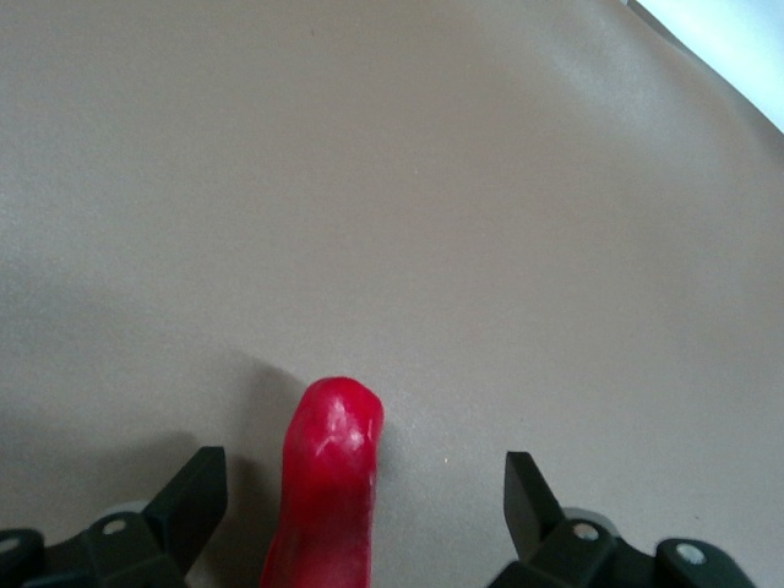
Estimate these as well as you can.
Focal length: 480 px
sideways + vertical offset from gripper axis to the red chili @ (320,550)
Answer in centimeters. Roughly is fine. 1 cm left, 1 cm down.
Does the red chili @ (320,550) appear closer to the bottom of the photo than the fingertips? Yes.
